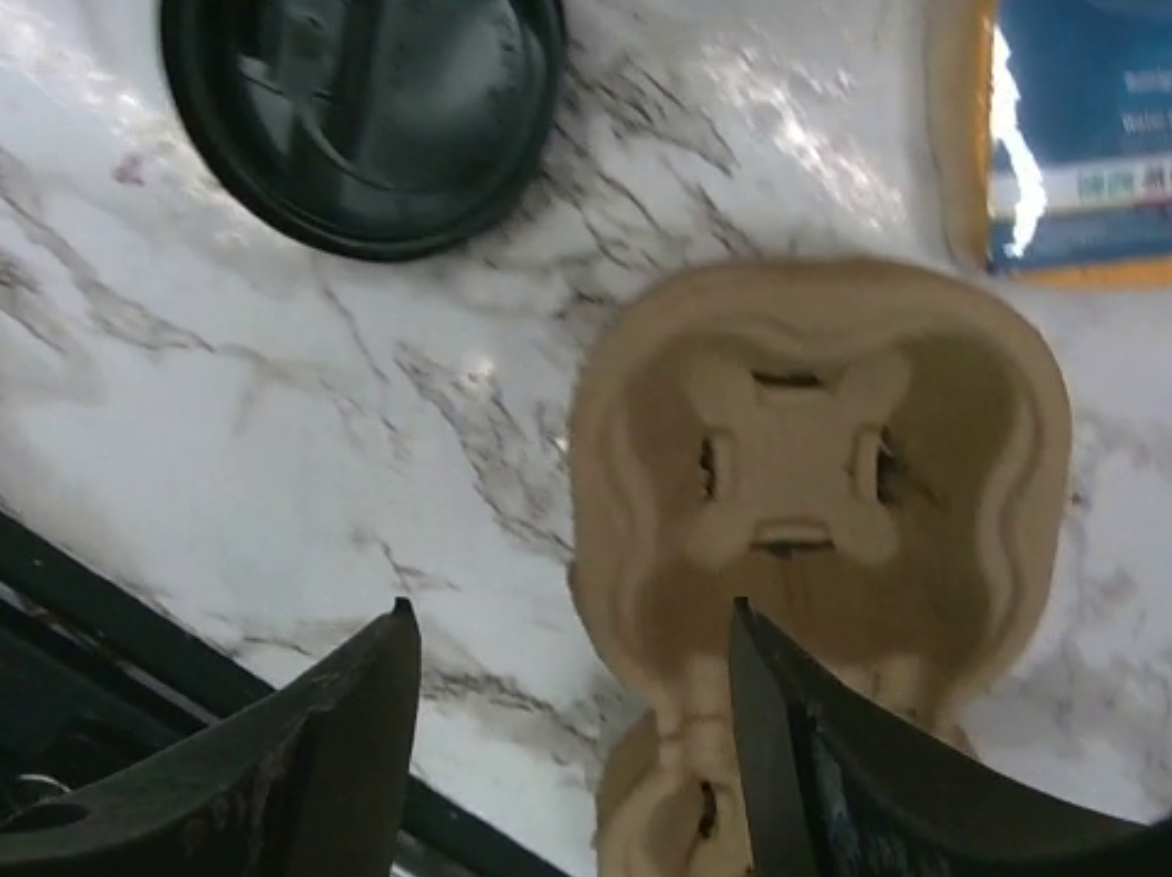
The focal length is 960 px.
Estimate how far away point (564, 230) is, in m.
0.249
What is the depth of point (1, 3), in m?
0.228
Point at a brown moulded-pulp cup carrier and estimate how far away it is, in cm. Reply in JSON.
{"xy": [829, 444], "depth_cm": 24.4}
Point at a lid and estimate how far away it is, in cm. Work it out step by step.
Position in the image: (364, 62)
Edge pixels: (171, 87), (556, 87)
Span in the image = 556 - 171 = 385 px
True span ≈ 8.9 cm
Depth = focal length × true span / span in the image = 960 × 8.9 / 385 = 22.2 cm
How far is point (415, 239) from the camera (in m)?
0.236
